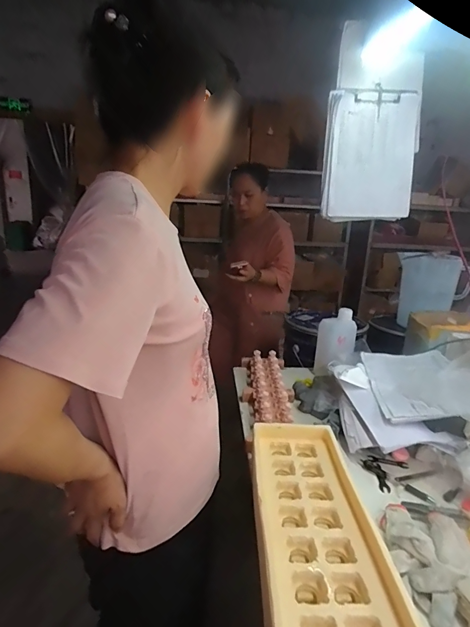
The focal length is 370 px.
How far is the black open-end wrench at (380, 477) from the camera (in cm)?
71.8
